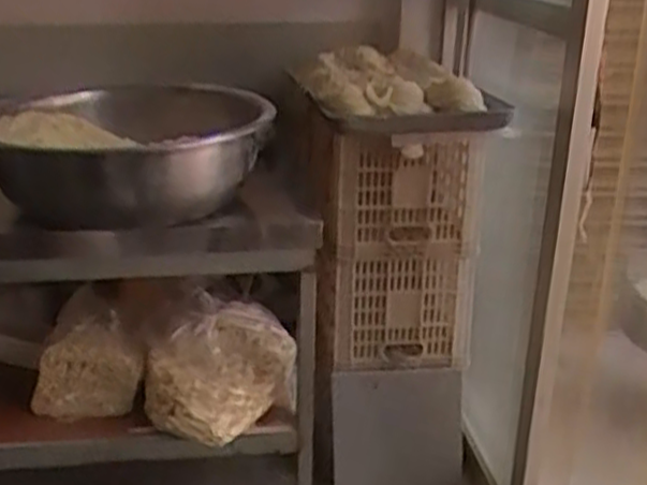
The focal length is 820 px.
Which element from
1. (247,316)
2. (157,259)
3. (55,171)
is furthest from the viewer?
(247,316)

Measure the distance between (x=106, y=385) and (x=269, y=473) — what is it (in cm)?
57.7

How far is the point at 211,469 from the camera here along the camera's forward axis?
2.062m

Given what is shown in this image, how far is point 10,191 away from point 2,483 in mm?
890

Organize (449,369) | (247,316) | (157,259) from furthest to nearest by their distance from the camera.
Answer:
(449,369), (247,316), (157,259)

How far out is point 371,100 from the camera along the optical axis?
1547mm

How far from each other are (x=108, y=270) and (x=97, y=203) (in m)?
0.189

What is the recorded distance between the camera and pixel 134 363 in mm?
1634

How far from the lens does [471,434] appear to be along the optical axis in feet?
6.762

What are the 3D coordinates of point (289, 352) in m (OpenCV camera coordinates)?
(-0.072, 0.230, 1.717)

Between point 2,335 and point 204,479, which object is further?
point 204,479

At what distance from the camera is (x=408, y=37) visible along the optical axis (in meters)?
2.491

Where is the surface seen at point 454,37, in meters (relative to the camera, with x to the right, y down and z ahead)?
(0.341, -0.535, 2.153)

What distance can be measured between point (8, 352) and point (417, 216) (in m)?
0.959

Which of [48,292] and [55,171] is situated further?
[48,292]

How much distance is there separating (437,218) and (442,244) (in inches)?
2.86

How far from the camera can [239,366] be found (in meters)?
1.640

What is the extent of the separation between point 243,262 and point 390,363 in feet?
2.073

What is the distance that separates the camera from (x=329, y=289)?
1908 millimetres

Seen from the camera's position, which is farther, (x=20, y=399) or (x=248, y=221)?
(x=20, y=399)

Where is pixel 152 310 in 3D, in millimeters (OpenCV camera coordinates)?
(-408, 163, 1950)

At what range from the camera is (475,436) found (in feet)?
6.779

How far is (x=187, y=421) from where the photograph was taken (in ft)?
5.257
